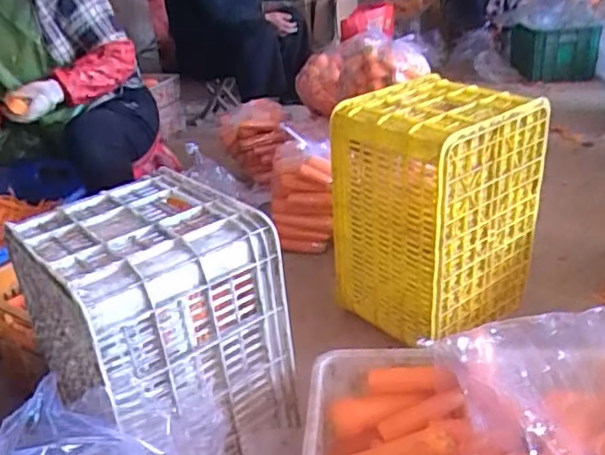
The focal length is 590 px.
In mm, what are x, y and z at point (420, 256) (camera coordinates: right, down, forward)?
(241, 59, 1211)

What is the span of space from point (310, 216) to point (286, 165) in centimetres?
16.3

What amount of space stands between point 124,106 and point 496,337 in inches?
52.00

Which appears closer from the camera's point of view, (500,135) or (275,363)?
(275,363)

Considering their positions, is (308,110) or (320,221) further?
(308,110)

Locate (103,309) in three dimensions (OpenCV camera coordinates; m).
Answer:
(-0.234, 0.096, 0.699)

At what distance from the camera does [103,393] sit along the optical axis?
2.367ft

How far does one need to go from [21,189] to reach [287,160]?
0.86m

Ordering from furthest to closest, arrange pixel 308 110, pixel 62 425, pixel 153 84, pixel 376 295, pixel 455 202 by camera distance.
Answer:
pixel 153 84, pixel 308 110, pixel 376 295, pixel 455 202, pixel 62 425

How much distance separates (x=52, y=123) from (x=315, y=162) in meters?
0.77

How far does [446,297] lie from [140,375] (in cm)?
71.5

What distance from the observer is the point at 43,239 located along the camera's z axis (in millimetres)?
842

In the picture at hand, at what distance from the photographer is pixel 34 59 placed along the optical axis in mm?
1804

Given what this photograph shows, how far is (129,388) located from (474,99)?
0.91m

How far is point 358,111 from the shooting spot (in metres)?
1.25

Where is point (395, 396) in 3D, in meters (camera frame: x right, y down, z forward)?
(0.138, 0.252, 0.888)

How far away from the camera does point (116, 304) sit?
710 mm

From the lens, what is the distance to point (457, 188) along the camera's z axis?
1.13 m

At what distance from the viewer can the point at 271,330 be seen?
86.0 centimetres

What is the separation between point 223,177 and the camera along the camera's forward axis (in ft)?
5.52

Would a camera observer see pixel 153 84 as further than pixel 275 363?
Yes

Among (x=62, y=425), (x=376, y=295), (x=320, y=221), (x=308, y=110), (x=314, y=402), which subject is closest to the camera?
(x=62, y=425)

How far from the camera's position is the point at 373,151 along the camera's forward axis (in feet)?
3.94
